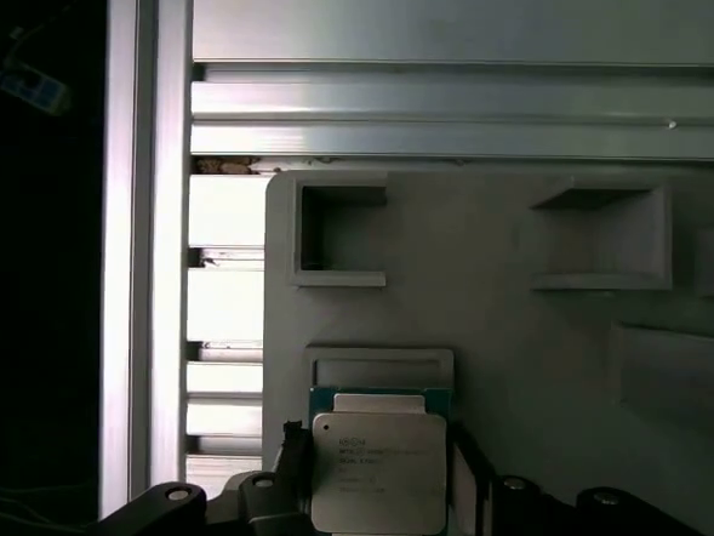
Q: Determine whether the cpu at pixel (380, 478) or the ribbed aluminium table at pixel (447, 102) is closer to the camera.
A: the cpu
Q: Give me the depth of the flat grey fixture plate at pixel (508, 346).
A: approx. 19.5cm
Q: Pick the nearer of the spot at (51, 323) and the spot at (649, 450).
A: the spot at (649, 450)
